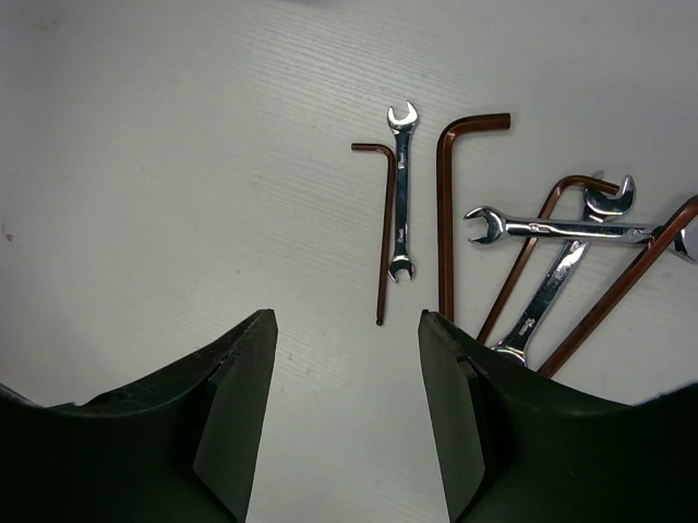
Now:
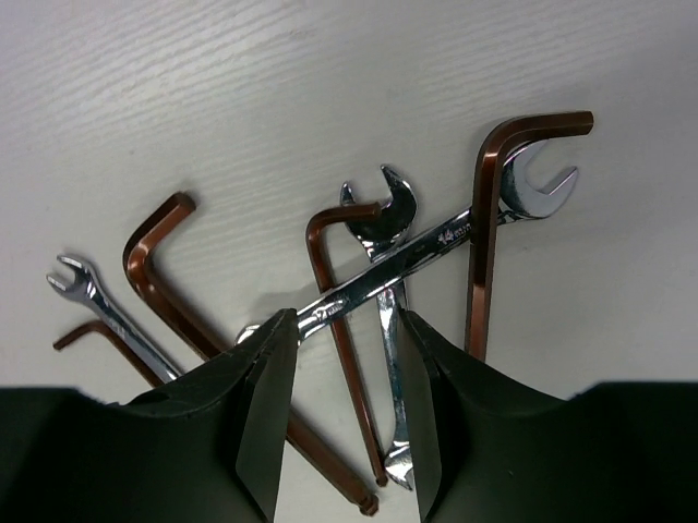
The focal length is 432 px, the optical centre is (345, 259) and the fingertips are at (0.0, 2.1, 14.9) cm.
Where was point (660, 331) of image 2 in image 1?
out of view
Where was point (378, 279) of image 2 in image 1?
[580, 230]
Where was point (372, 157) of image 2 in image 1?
[623, 170]
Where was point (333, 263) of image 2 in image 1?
[558, 204]
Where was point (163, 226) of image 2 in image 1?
[482, 124]
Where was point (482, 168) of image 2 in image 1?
[679, 217]
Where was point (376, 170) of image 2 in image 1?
[621, 177]
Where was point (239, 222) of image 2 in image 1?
[523, 152]
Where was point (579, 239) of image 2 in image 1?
out of view
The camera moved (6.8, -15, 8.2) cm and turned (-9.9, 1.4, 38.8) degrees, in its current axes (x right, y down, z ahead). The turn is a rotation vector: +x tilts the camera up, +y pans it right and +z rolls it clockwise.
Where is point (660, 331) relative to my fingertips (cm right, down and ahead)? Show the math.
Same point in image 1: out of view, so can't triangulate
Depth by eye ≈ 17.3 cm
Right of the camera ≈ 12.8 cm
Down from the camera ≈ 2.9 cm
From the fingertips = (right, down, depth) - fingertips = (12.8, 2.9, 17.3) - (0.0, 2.1, 14.9) = (12.8, 0.8, 2.4) cm
Between the fingers? no
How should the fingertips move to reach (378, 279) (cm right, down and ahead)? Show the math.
Same point in image 1: (580, 230)
Lens distortion: small
With the camera's turn undone = (580, 230) rotated by (9.9, -1.4, -38.8) degrees = (482, 14)
Parallax in y = 14 - 279 = -265 px
Pixels from centre = 14 - 259 = -245 px
Depth = (focal length · move down - pixels from centre · move ahead) / parallax = (432 · (-15) - (-245) · 8.2) / (-265) = (-6480 - (-2009)) / (-265) = -4471 / (-265) = 16.9 cm
Right of the camera = (x - centre x) · depth / focal length = (378 - 345) · 16.9 / 432 = 1.3 cm
Down from the camera = (y - centre y) · depth / focal length = (279 - 259) · 16.9 / 432 = 0.8 cm
From the fingertips = (right, down, depth) - fingertips = (1.3, 0.8, 16.9) - (0.0, 2.1, 14.9) = (1.3, -1.3, 2.0) cm
Between the fingers? no
